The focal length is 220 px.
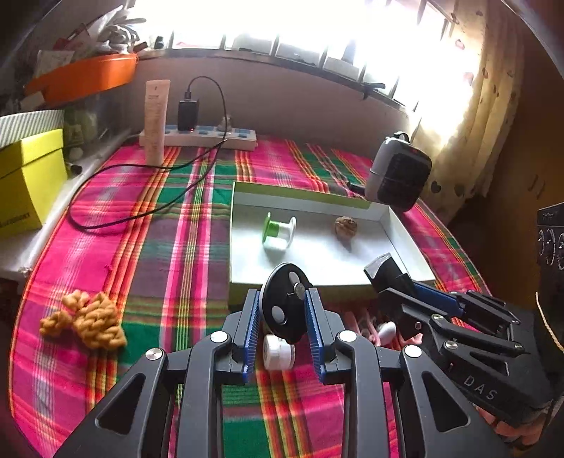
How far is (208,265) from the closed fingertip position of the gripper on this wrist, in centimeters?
10.0

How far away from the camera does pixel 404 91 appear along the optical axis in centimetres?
54.1

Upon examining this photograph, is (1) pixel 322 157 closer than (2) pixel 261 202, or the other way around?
(2) pixel 261 202

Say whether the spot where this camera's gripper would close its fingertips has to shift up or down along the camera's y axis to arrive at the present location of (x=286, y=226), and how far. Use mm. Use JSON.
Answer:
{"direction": "up", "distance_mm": 49}

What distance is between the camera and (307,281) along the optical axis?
131 millimetres

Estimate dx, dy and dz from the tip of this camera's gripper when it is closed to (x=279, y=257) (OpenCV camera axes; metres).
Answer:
(-0.003, -0.016, 0.098)

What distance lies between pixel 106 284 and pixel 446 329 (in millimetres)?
261

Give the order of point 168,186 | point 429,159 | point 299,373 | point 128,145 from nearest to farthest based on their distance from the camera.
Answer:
point 299,373, point 168,186, point 429,159, point 128,145

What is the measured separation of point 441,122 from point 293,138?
22.63 inches

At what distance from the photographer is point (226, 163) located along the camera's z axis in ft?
1.17

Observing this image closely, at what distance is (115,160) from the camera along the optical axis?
0.30 meters

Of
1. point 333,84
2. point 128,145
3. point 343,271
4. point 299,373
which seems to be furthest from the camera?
point 333,84

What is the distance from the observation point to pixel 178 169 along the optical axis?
310 mm

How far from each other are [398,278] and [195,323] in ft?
0.52

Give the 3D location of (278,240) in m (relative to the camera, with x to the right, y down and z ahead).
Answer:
(-0.004, 0.001, 0.245)

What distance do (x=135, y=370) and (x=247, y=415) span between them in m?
0.10

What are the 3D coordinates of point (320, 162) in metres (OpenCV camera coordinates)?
(0.087, -0.173, 0.462)

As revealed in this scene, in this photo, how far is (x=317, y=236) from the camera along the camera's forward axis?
0.27 metres

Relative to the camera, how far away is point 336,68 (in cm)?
47.3

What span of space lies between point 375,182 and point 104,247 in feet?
1.33

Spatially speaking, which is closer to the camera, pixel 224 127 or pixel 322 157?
pixel 224 127

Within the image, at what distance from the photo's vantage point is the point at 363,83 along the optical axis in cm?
50.7

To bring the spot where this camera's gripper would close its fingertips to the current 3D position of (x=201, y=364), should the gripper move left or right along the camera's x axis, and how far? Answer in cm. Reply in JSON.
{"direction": "left", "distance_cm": 2.7}

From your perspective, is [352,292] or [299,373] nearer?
[299,373]

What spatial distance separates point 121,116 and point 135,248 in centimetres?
45.5

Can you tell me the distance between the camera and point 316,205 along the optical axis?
0.29 meters

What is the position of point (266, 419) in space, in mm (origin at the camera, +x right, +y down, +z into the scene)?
(-11, 129, 116)
